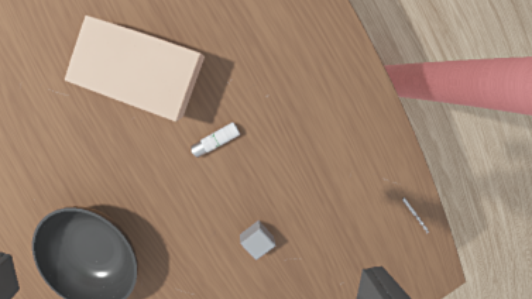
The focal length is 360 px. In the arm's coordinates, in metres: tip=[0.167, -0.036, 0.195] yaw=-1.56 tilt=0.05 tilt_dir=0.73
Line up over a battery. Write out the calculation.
Battery: pixel (215, 140)
Going straight down, the gripper lands at: (219, 133)
Gap right in the image ~ -0.004 m
Gap up in the image ~ -0.007 m
Image right, in the arm's axes = (cos(yaw), sin(yaw)) = (cos(-1.56), sin(-1.56)) = (0.011, -1.000)
Image up, in the arm's axes = (-sin(yaw), cos(yaw)) = (1.000, 0.011)
Move = gap right * image right + gap up * image up = -0.004 * (0.011, -1.000) + (-0.007) * (1.000, 0.011) = (-0.007, 0.004) m
Goal = tip + move = (0.167, -0.036) + (-0.007, 0.004) = (0.160, -0.032) m
Distance to move = sqrt((-0.007)**2 + 0.004**2) = 0.008 m
Lined up to begin with (within 0.02 m)? 0.008 < 0.02, so yes
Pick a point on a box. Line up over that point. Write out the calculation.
Box: pixel (134, 68)
Going straight down, the gripper lands at: (219, 133)
Gap right in the image ~ -0.077 m
Gap up in the image ~ 0.064 m
Image right, in the arm's axes = (cos(yaw), sin(yaw)) = (cos(-1.56), sin(-1.56)) = (0.011, -1.000)
Image up, in the arm's axes = (-sin(yaw), cos(yaw)) = (1.000, 0.011)
Move = gap right * image right + gap up * image up = -0.077 * (0.011, -1.000) + 0.064 * (1.000, 0.011) = (0.063, 0.078) m
Goal = tip + move = (0.167, -0.036) + (0.063, 0.078) = (0.230, 0.042) m
Distance to move = sqrt(0.063**2 + 0.078**2) = 0.100 m
Lined up to begin with (within 0.02 m)? 0.100 >= 0.02, so no
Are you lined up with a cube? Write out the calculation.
Cube: pixel (257, 240)
Going straight down, the gripper lands at: (219, 133)
Gap right in the image ~ 0.041 m
Gap up in the image ~ -0.108 m
Image right, in the arm's axes = (cos(yaw), sin(yaw)) = (cos(-1.56), sin(-1.56)) = (0.011, -1.000)
Image up, in the arm's axes = (-sin(yaw), cos(yaw)) = (1.000, 0.011)
Move = gap right * image right + gap up * image up = 0.041 * (0.011, -1.000) + (-0.108) * (1.000, 0.011) = (-0.108, -0.042) m
Goal = tip + move = (0.167, -0.036) + (-0.108, -0.042) = (0.059, -0.078) m
Distance to move = sqrt((-0.108)**2 + (-0.042)**2) = 0.116 m
Lined up (within 0.02 m)? 0.116 >= 0.02, so no
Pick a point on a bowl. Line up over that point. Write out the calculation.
Bowl: pixel (85, 257)
Going straight down, the gripper lands at: (219, 133)
Gap right in the image ~ -0.160 m
Gap up in the image ~ -0.154 m
Image right, in the arm's axes = (cos(yaw), sin(yaw)) = (cos(-1.56), sin(-1.56)) = (0.011, -1.000)
Image up, in the arm's axes = (-sin(yaw), cos(yaw)) = (1.000, 0.011)
Move = gap right * image right + gap up * image up = -0.160 * (0.011, -1.000) + (-0.154) * (1.000, 0.011) = (-0.156, 0.158) m
Goal = tip + move = (0.167, -0.036) + (-0.156, 0.158) = (0.011, 0.122) m
Distance to move = sqrt((-0.156)**2 + 0.158**2) = 0.222 m
Lined up to begin with (within 0.02 m)? 0.222 >= 0.02, so no
